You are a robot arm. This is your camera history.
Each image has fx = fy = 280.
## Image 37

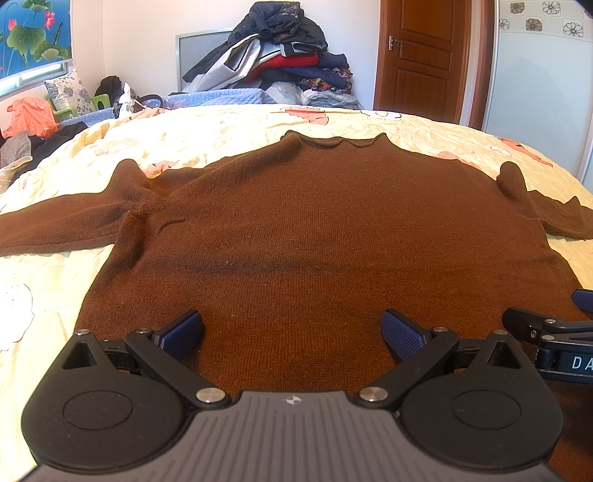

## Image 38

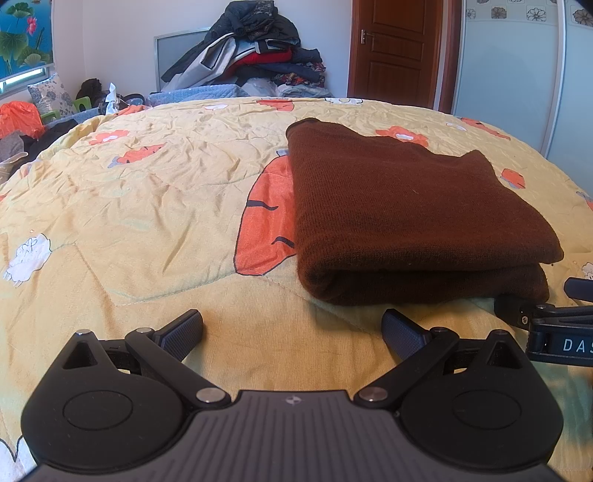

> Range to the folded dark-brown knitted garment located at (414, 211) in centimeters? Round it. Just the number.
17
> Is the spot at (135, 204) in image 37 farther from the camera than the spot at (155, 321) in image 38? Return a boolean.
True
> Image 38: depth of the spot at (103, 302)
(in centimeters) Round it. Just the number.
16
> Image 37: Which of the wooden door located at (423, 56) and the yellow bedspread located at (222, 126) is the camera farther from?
wooden door
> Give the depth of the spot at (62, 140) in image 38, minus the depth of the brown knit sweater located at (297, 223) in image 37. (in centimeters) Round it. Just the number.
26
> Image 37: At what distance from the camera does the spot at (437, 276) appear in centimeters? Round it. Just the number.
16
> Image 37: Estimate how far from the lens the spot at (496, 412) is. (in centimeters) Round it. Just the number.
4
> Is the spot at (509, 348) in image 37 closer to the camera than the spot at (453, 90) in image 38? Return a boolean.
True
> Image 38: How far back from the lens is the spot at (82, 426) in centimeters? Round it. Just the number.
4
